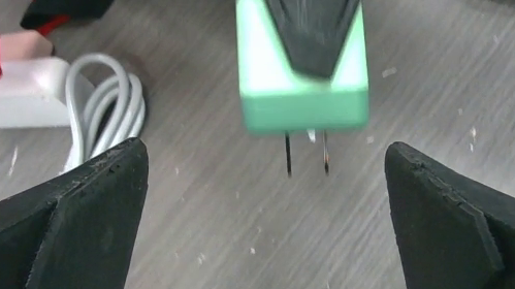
(1) Would you say the pale green block-shaped plug is less than 2 inches from the gripper's fingertips?
Solution: Yep.
